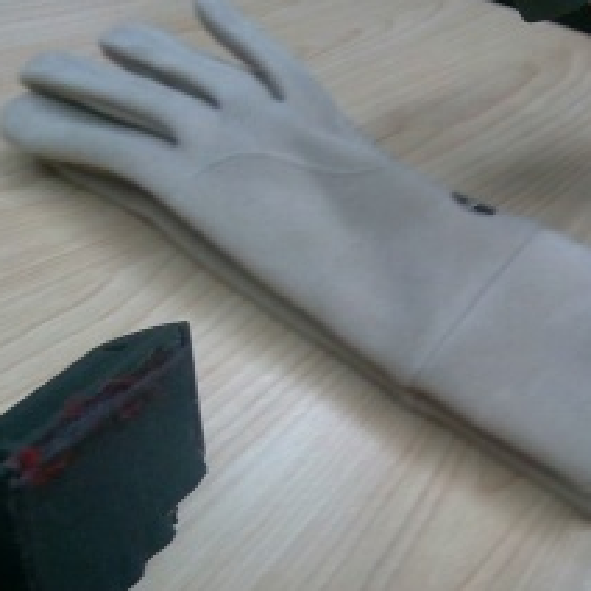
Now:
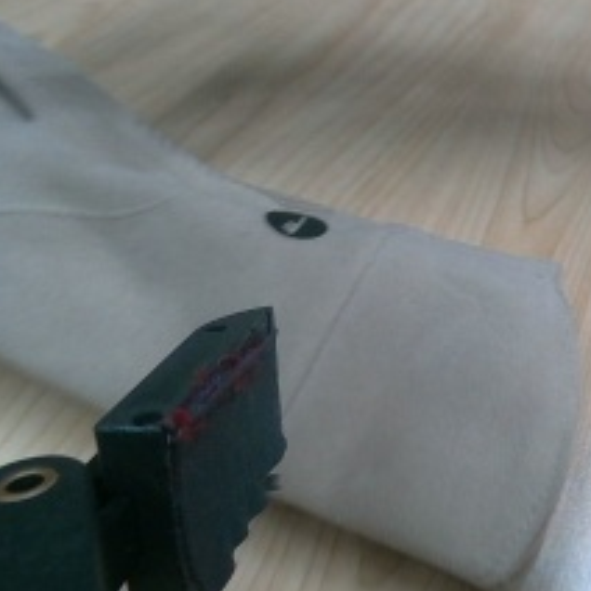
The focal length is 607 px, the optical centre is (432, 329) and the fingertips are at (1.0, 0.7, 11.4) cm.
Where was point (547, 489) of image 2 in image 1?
out of view
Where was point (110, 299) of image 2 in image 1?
[323, 230]
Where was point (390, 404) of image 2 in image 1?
[530, 344]
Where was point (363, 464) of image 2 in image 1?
[504, 382]
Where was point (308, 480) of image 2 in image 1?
[457, 386]
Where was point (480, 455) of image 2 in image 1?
out of view
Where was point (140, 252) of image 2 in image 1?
[352, 201]
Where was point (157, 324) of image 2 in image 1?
[356, 253]
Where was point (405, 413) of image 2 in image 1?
[541, 355]
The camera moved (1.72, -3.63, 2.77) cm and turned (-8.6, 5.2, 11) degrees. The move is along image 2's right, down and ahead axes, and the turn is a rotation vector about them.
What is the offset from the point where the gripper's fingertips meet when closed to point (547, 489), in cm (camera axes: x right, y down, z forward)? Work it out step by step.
In image 1: out of view, so can't triangulate
Estimated depth ≈ 12.8 cm
Right of the camera = (x − centre x) × depth ÷ focal length = (547 − 432) × 12.8 ÷ 607 = 2.4 cm
Down from the camera = (y − centre y) × depth ÷ focal length = (489 − 329) × 12.8 ÷ 607 = 3.4 cm
From the fingertips = (right, down, depth) − fingertips = (2.4, 3.4, 12.8) − (1.0, 0.7, 11.4) = (1.4, 2.7, 1.4) cm
Between the fingers? no
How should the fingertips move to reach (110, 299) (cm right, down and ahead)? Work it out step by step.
In image 1: (323, 230)
Lens distortion: small
Corrected for the turn = (323, 230) rotated by (8.6, -5.2, -11) degrees = (233, 160)
Shift in y = 160 − 299 = -139 px
Pixels from centre = 160 − 329 = -169 px
Depth = (focal length × move down − pixels from centre × move ahead) ÷ shift = (607 × (-3.63) − (-169) × 2.77) ÷ (-139) = (-2203.41 − (-468.13)) ÷ (-139) = -1735.28 ÷ (-139) = 12.5 cm
Right of the camera = (x − centre x) × depth ÷ focal length = (110 − 432) × 12.5 ÷ 607 = -6.6 cm
Down from the camera = (y − centre y) × depth ÷ focal length = (299 − 329) × 12.5 ÷ 607 = -0.6 cm
From the fingertips = (right, down, depth) − fingertips = (-6.6, -0.6, 12.5) − (1.0, 0.7, 11.4) = (-7.6, -1.3, 1.1) cm
Between the fingers? no
